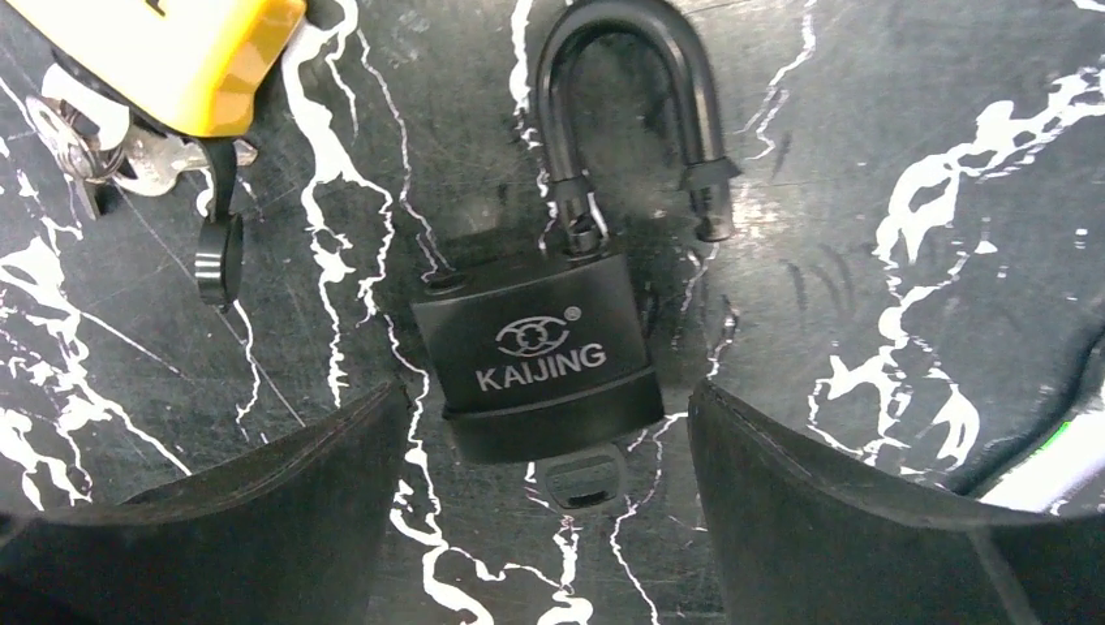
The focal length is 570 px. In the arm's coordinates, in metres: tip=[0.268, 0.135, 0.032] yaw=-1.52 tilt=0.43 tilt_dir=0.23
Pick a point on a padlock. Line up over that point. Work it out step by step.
Padlock: at (527, 318)
Where the gripper would land: (523, 385)
Offset right in the image ≈ 0.002 m
Offset up in the image ≈ 0.023 m
Image right, in the arm's axes = (cos(yaw), sin(yaw)) = (cos(-1.52), sin(-1.52)) = (0.051, -0.999)
Image up, in the arm's axes = (-sin(yaw), cos(yaw)) = (0.999, 0.051)
Move = offset right × image right + offset up × image up = 0.002 × (0.051, -0.999) + 0.023 × (0.999, 0.051) = (0.023, -0.001) m
Goal = tip + move = (0.268, 0.135) + (0.023, -0.001) = (0.291, 0.134) m
Distance to move = √(0.023² + (-0.001)²) = 0.023 m
Lined up before moving (within 0.02 m)? 0.023 ≥ 0.02, so no
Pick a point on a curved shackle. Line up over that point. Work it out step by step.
Curved shackle: at (676, 42)
Where the gripper would land: (523, 385)
Offset right in the image ≈ 0.031 m
Offset up in the image ≈ 0.082 m
Image right, in the arm's axes = (cos(yaw), sin(yaw)) = (cos(-1.52), sin(-1.52)) = (0.051, -0.999)
Image up, in the arm's axes = (-sin(yaw), cos(yaw)) = (0.999, 0.051)
Move = offset right × image right + offset up × image up = 0.031 × (0.051, -0.999) + 0.082 × (0.999, 0.051) = (0.083, -0.027) m
Goal = tip + move = (0.268, 0.135) + (0.083, -0.027) = (0.351, 0.108) m
Distance to move = √(0.083² + (-0.027)²) = 0.087 m
Lined up before moving (within 0.02 m)? 0.087 ≥ 0.02, so no
